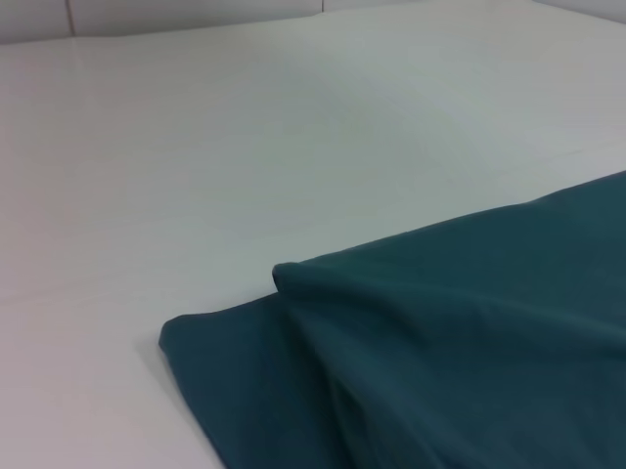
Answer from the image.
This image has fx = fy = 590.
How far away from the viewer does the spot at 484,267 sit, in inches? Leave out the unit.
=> 15
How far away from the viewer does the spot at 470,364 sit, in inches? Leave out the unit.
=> 12
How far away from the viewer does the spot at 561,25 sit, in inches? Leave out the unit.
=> 37
